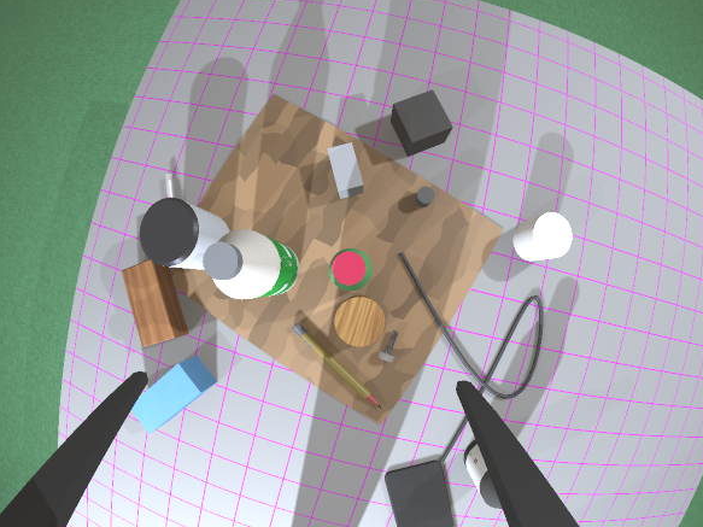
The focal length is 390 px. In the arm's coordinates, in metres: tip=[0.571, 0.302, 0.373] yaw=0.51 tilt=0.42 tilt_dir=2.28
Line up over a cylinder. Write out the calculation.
Cylinder: at (359, 321)
Spot straight below the gripper: (344, 312)
Gap right in the image ≈ 0.016 m
Gap up in the image ≈ -0.010 m
Image right, in the arm's axes = (cos(yaw), sin(yaw)) = (cos(0.51), sin(0.51)) = (0.873, 0.488)
Image up, in the arm's axes = (-sin(yaw), cos(yaw)) = (-0.488, 0.873)
Move = gap right × image right + gap up × image up = 0.016 × (0.873, 0.488) + (-0.010) × (-0.488, 0.873) = (0.019, -0.001) m
Goal = tip + move = (0.571, 0.302) + (0.019, -0.001) = (0.590, 0.301) m
Length of the move = √(0.019² + (-0.001)²) = 0.019 m
Lined up already (within 0.02 m)? 0.019 < 0.02, so yes
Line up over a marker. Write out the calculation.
Marker: at (334, 363)
Spot straight below the gripper: (344, 312)
Gap right in the image ≈ -0.013 m
Gap up in the image ≈ -0.067 m
Image right, in the arm's axes = (cos(yaw), sin(yaw)) = (cos(0.51), sin(0.51)) = (0.873, 0.488)
Image up, in the arm's axes = (-sin(yaw), cos(yaw)) = (-0.488, 0.873)
Move = gap right × image right + gap up × image up = -0.013 × (0.873, 0.488) + (-0.067) × (-0.488, 0.873) = (0.021, -0.065) m
Goal = tip + move = (0.571, 0.302) + (0.021, -0.065) = (0.592, 0.237) m
Length of the move = √(0.021² + (-0.065)²) = 0.068 m
Lined up already (within 0.02 m)? 0.068 ≥ 0.02, so no
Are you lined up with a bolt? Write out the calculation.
Bolt: at (388, 349)
Spot straight below the gripper: (344, 312)
Gap right in the image ≈ 0.051 m
Gap up in the image ≈ -0.048 m
Image right, in the arm's axes = (cos(yaw), sin(yaw)) = (cos(0.51), sin(0.51)) = (0.873, 0.488)
Image up, in the arm's axes = (-sin(yaw), cos(yaw)) = (-0.488, 0.873)
Move = gap right × image right + gap up × image up = 0.051 × (0.873, 0.488) + (-0.048) × (-0.488, 0.873) = (0.068, -0.017) m
Goal = tip + move = (0.571, 0.302) + (0.068, -0.017) = (0.639, 0.285) m
Length of the move = √(0.068² + (-0.017)²) = 0.070 m
Lined up (within 0.02 m)? 0.070 ≥ 0.02, so no
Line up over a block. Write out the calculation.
Block: at (346, 170)
Spot straight below the gripper: (344, 312)
Gap right in the image ≈ 0.000 m
Gap up in the image ≈ 0.160 m
Image right, in the arm's axes = (cos(yaw), sin(yaw)) = (cos(0.51), sin(0.51)) = (0.873, 0.488)
Image up, in the arm's axes = (-sin(yaw), cos(yaw)) = (-0.488, 0.873)
Move = gap right × image right + gap up × image up = 0.000 × (0.873, 0.488) + 0.160 × (-0.488, 0.873) = (-0.078, 0.140) m
Goal = tip + move = (0.571, 0.302) + (-0.078, 0.140) = (0.493, 0.442) m
Length of the move = √((-0.078)² + 0.140²) = 0.160 m
Lined up already (within 0.02 m)? 0.160 ≥ 0.02, so no
